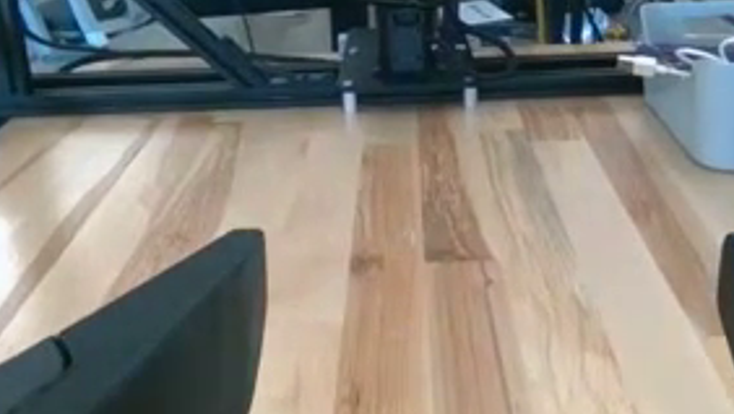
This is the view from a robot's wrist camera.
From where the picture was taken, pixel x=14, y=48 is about 75 centimeters away.
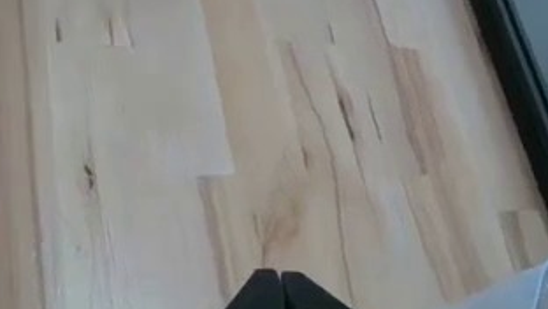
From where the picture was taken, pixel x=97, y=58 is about 28 centimeters away.
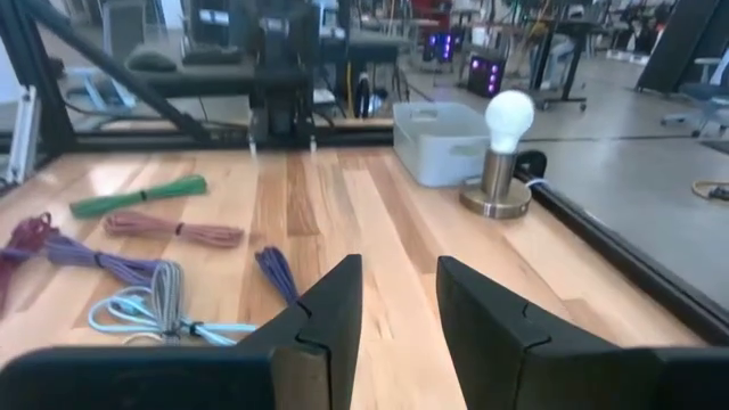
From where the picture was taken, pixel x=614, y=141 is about 371 centimeters away.
